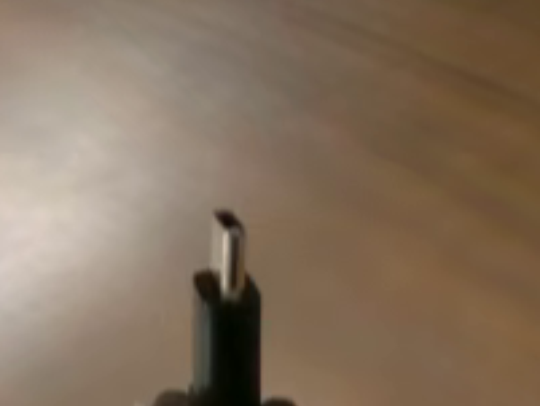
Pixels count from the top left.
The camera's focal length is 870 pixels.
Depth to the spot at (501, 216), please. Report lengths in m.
Roughly 0.188 m.

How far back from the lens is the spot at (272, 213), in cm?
Roughly 22.4 cm.

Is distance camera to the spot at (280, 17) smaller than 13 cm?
No.

